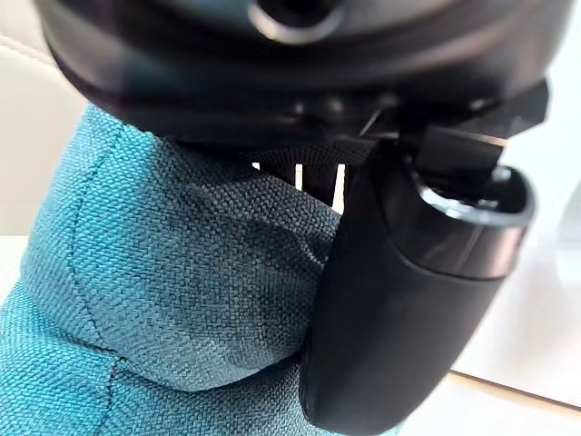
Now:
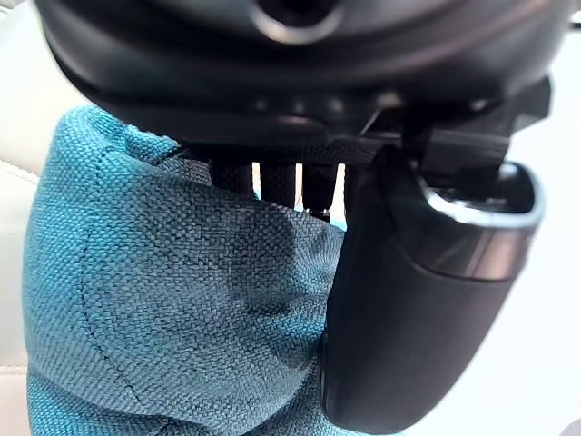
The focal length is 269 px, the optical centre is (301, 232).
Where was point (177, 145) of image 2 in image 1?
moved
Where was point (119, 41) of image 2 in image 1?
on the gripper
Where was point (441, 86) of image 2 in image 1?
on the gripper
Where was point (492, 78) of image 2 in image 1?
on the gripper
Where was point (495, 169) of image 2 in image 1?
on the gripper
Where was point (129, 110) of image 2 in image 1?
on the gripper
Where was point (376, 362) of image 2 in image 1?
on the gripper
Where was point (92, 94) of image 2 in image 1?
on the gripper
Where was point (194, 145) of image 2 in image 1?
on the gripper
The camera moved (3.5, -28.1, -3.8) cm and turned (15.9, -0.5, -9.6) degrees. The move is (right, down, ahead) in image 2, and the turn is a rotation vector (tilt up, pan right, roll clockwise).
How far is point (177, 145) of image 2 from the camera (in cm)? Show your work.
Same point in image 1: it moved, so can't triangulate
Depth ≈ 6.4 cm
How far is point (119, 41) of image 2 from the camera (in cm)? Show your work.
Same point in image 1: it moves with the camera, so can't triangulate
Depth ≈ 4.0 cm
